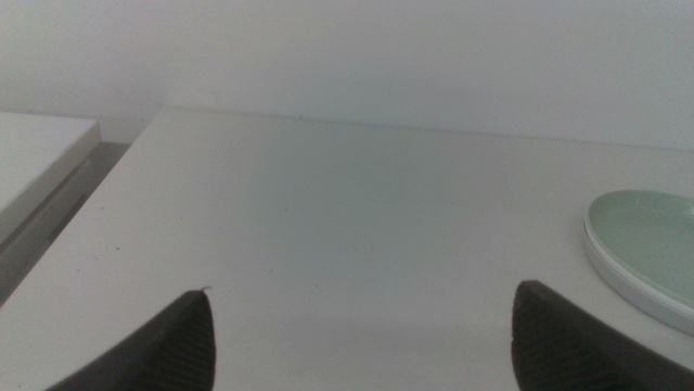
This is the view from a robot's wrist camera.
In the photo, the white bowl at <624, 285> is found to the right of the gripper.
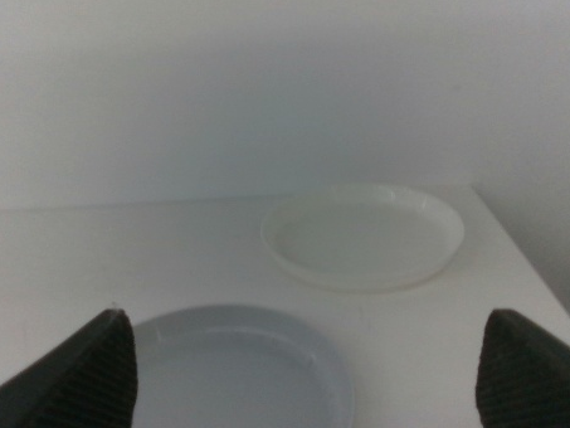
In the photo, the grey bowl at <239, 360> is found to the left of the gripper.
